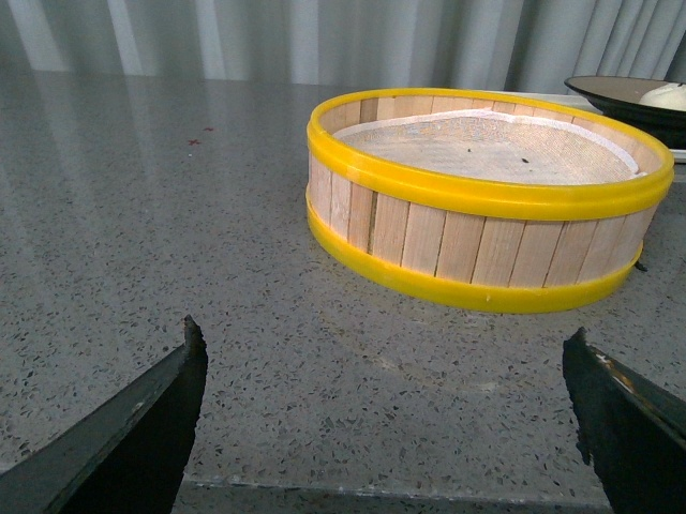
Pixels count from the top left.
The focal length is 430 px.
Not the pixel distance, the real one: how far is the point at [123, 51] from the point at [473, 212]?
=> 28.8 inches
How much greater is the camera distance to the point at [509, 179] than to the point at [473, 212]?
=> 4.4 inches
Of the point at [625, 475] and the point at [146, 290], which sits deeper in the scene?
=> the point at [146, 290]
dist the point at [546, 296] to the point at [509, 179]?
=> 4.7 inches
